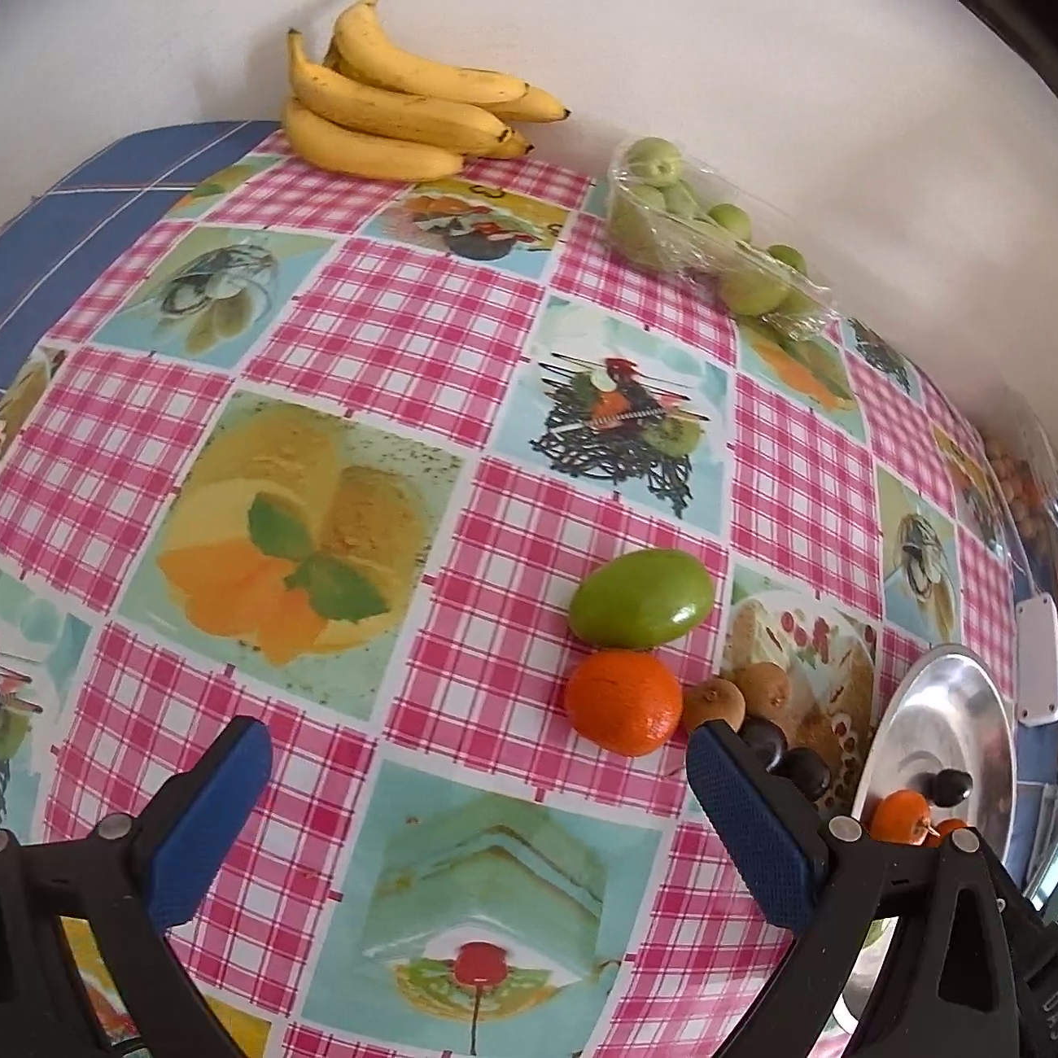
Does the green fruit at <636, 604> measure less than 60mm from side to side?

Yes.

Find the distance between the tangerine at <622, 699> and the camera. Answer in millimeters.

153

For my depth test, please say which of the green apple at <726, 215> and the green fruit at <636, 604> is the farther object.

green apple

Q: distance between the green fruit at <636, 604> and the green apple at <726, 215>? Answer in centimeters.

33.6

